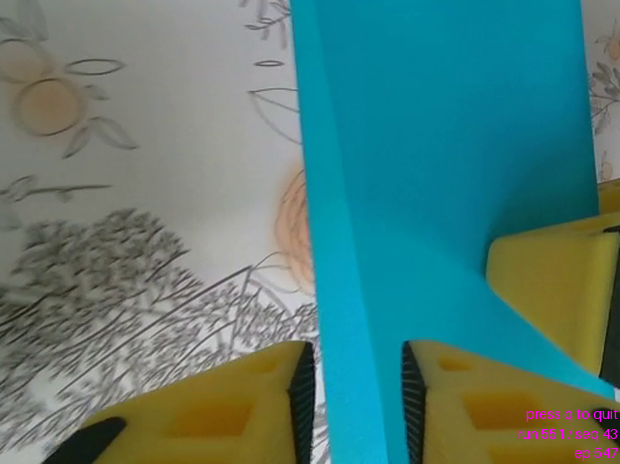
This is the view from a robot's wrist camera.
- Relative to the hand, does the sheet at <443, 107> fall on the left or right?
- Right.
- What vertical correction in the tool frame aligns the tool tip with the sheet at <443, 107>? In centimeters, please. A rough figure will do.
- Up: 3 centimetres.
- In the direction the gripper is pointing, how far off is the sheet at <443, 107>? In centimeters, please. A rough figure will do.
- 7 centimetres.
